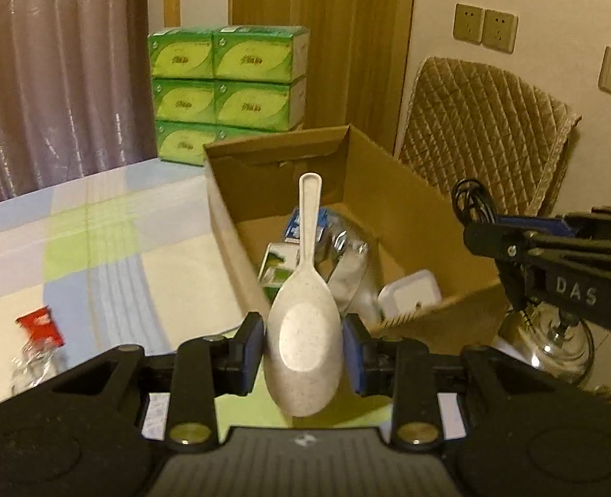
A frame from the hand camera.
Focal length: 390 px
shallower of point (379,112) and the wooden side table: Not found
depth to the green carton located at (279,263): 17 inches
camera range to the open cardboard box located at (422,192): 16 inches
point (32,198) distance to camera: 23 inches
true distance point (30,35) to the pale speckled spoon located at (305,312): 58 inches
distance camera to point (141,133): 56 inches
